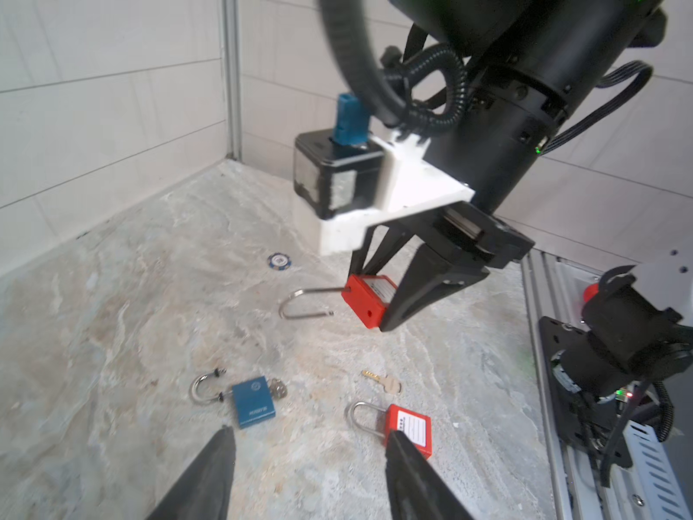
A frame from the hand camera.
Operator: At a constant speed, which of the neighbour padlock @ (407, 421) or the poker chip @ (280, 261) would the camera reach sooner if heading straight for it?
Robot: the neighbour padlock
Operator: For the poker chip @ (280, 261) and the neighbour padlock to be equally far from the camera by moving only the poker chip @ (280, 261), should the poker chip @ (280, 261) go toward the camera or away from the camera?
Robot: toward the camera
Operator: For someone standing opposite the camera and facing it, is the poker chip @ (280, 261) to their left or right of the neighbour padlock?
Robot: right
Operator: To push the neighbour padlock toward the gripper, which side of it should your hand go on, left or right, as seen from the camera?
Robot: right
